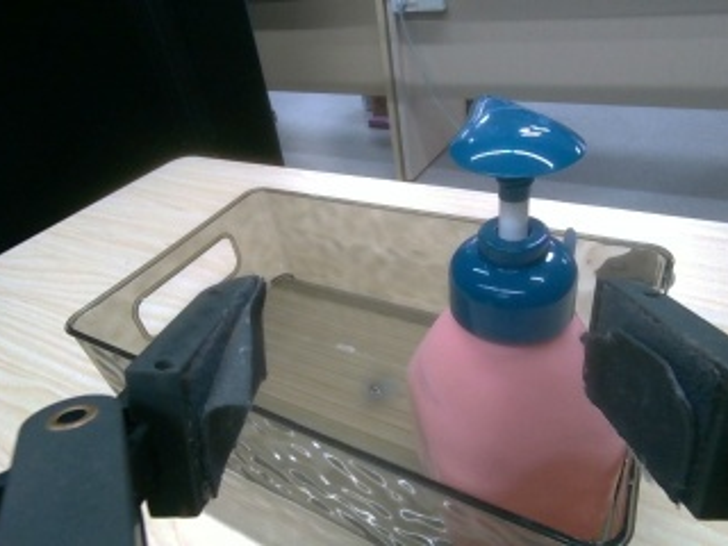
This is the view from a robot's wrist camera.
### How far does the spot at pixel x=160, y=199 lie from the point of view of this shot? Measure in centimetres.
Roughly 53.8 cm

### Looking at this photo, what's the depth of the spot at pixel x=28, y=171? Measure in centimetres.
Roughly 101.2 cm

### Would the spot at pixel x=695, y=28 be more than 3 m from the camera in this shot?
No

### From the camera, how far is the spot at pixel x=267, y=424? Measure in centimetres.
Roughly 18.8 cm

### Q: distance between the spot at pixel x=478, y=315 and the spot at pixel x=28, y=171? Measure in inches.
Roughly 45.0 in

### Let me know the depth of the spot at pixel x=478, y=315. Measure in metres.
Roughly 0.141 m

